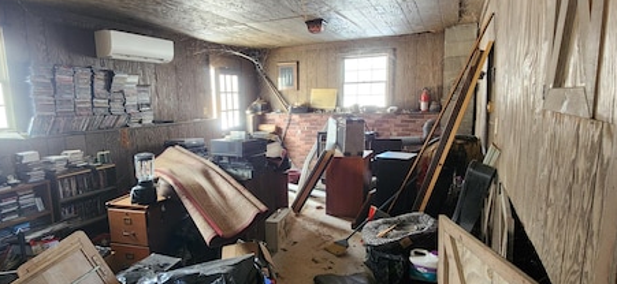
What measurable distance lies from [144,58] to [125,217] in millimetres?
2473

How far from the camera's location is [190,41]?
5427 millimetres

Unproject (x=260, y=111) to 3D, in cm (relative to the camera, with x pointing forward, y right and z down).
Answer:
(705, -101, -62)

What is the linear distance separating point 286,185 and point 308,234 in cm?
70

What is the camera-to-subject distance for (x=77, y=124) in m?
3.60

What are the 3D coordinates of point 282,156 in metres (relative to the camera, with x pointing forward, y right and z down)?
(4.38, -0.35, 0.19)

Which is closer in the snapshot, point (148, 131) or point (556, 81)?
point (556, 81)

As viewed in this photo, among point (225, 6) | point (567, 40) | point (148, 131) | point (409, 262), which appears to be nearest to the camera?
point (567, 40)

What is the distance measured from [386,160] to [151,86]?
3289mm

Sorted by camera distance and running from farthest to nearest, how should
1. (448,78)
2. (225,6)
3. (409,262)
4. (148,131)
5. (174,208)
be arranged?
(448,78) → (148,131) → (225,6) → (174,208) → (409,262)

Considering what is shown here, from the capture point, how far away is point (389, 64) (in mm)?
6356

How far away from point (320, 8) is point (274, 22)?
0.85m

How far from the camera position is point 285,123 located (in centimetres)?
698

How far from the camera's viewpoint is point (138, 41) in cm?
420

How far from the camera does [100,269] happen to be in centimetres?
206

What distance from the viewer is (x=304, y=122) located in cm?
683

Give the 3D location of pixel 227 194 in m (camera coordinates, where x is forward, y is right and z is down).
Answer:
(2.93, -0.71, 0.46)

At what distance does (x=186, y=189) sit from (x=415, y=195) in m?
2.41

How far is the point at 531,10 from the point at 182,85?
474 centimetres

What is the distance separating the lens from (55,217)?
3177mm

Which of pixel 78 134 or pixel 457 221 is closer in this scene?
pixel 457 221

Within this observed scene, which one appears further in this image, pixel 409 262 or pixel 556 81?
pixel 409 262

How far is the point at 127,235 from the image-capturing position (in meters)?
2.75
